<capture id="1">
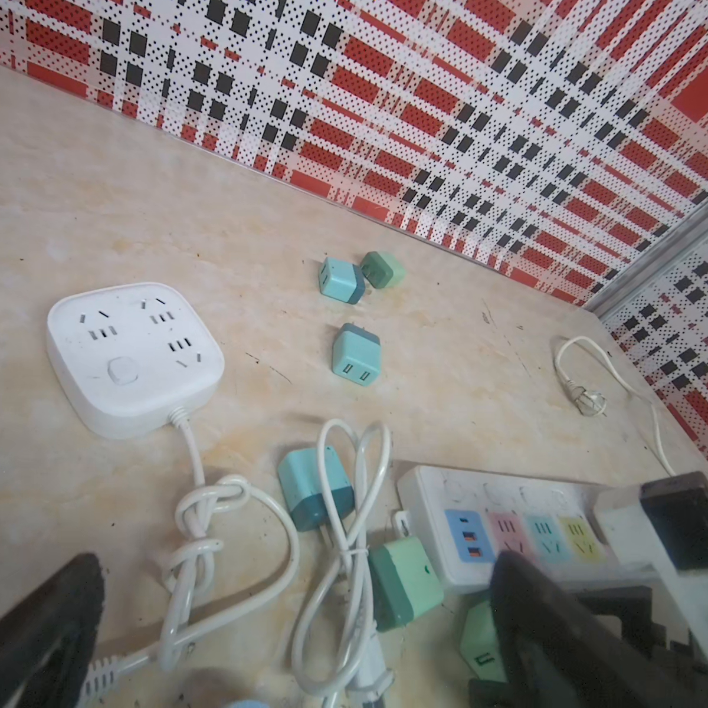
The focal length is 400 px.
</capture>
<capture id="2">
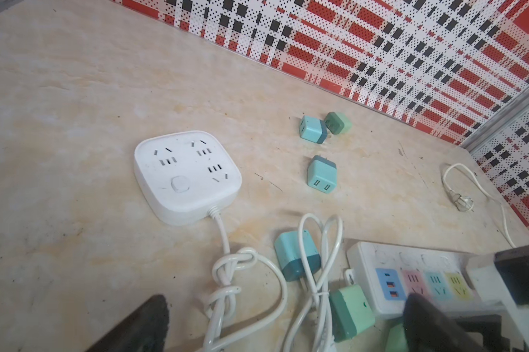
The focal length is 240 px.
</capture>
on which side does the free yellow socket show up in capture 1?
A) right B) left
A) right
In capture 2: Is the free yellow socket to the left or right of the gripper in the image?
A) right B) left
A) right
